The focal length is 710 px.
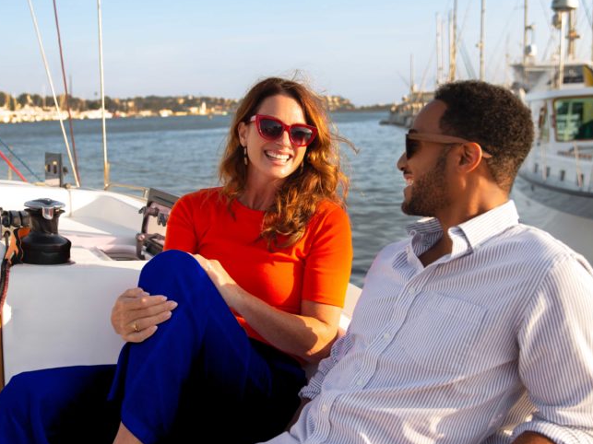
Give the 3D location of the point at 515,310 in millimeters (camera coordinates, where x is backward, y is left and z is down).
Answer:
(-1255, -376, 153)

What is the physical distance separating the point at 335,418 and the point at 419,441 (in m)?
0.17

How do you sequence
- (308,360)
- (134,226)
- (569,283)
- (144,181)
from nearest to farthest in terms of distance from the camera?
(569,283) < (308,360) < (134,226) < (144,181)

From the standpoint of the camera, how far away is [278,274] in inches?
78.2

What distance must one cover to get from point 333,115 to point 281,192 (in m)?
0.37

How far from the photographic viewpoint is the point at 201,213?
212 cm

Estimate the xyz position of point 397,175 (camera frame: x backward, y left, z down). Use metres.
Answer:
(-23.09, -3.22, -1.51)

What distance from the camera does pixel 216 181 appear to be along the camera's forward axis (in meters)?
2.30

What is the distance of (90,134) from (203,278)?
66624 millimetres

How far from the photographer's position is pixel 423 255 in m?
1.55

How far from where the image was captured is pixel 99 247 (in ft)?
9.69

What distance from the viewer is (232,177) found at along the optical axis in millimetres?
2219

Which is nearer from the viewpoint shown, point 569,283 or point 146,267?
point 569,283

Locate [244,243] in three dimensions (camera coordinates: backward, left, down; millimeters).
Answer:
(-2049, 151, 63)

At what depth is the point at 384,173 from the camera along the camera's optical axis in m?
23.5

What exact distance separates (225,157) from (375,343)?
1025mm

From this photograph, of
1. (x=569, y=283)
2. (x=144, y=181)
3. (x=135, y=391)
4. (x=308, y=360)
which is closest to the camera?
(x=569, y=283)

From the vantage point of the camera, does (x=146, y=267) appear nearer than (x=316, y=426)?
No

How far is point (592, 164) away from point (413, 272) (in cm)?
935

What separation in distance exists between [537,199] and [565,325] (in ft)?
35.3

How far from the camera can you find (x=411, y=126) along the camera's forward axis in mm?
1500

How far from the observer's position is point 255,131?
6.77 ft

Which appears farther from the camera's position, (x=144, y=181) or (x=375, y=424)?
(x=144, y=181)
